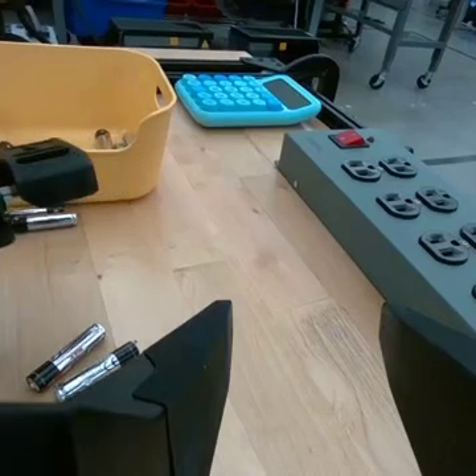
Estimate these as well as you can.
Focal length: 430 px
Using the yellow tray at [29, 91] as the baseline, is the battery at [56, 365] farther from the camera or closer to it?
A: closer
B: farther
A
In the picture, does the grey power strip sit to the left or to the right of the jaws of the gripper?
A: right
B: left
A
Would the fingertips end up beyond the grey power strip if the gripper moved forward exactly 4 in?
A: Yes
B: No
B
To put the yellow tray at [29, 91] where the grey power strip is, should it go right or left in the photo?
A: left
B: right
B
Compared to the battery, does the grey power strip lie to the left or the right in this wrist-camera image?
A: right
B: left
A
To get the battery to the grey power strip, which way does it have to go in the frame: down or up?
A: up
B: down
A
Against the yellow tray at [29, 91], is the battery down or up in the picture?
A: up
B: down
B
